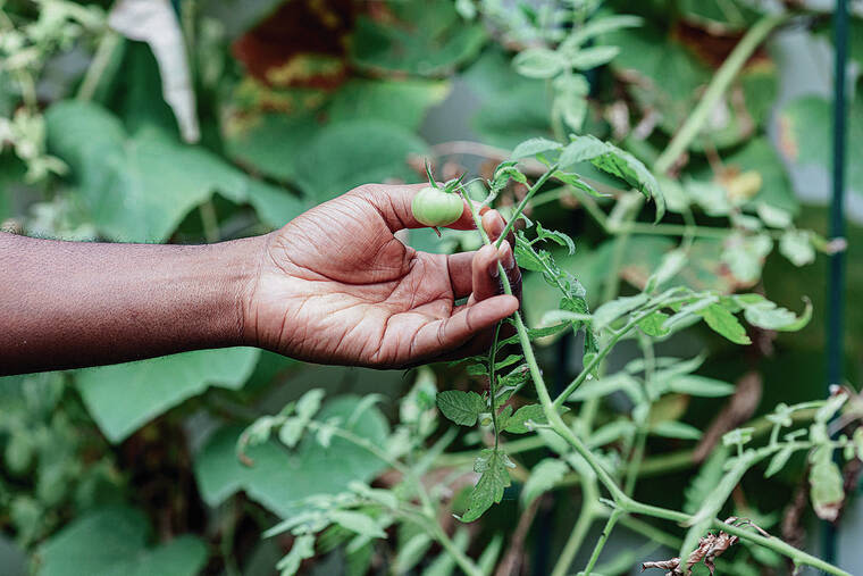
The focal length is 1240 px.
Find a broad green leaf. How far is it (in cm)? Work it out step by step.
Pixel: (139, 173)
Edges: (48, 139), (266, 202)
Size in the image = √((266 - 48)² + (202 - 139)²) = 227 px
True size ≈ 19.9 cm
Distance from the camera = focal length · true size / size in the image = 1240 · 19.9 / 227 = 108.7 cm
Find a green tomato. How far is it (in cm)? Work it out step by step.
Pixel: (436, 207)
Edges: (411, 205), (463, 209)
Size in the image = √((463 - 411)² + (209 - 205)²) = 52 px
True size ≈ 2.6 cm
Distance from the camera = focal length · true size / size in the image = 1240 · 2.6 / 52 = 62.0 cm
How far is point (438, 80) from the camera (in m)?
1.190
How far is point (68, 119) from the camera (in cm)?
111.6
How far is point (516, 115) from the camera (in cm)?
111.2
